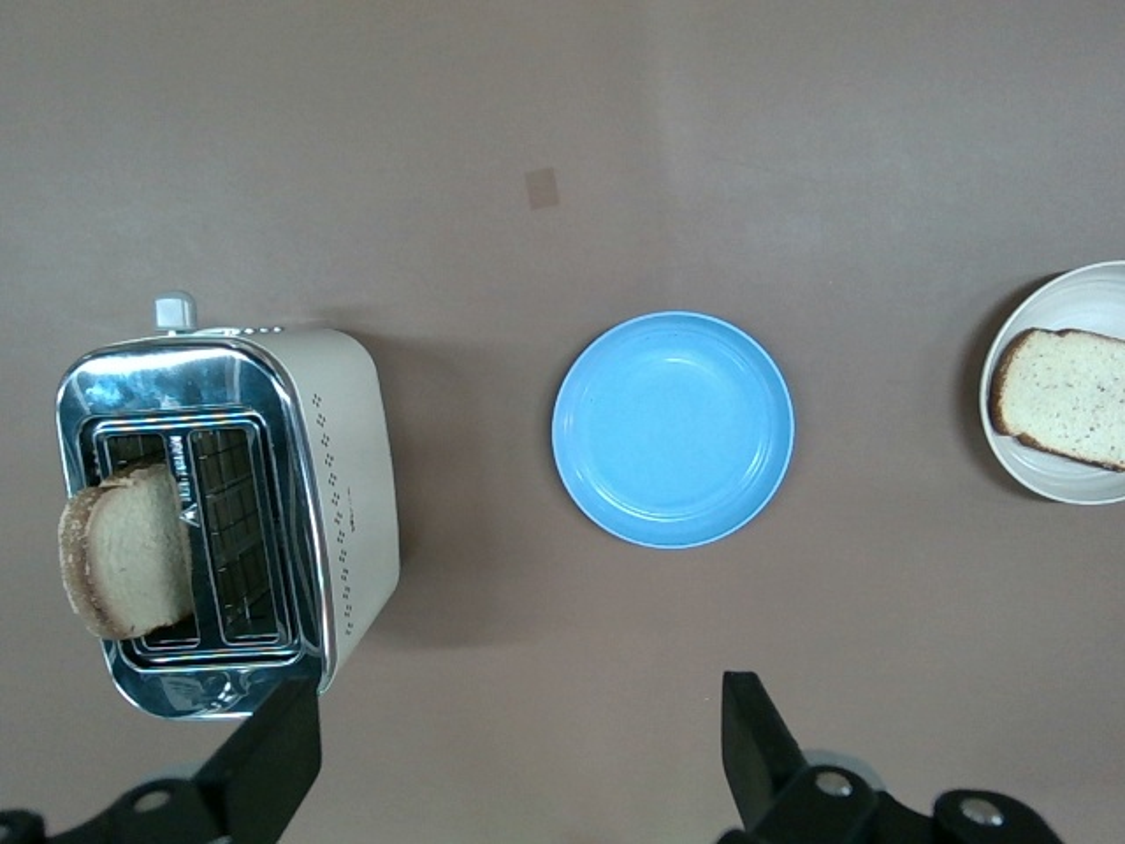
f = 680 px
**Question:** Quick one: the blue plate at (672, 431) wider than 20 inches? Return a boolean.
**Answer:** false

**Question:** Compared with the toaster at (343, 477), is the blue plate at (672, 431) on the right or the left in the picture?
**Answer:** right

**Question:** Versus the toaster at (343, 477), is the beige plate at (1055, 487) further right or further left in the image?
**Answer:** right

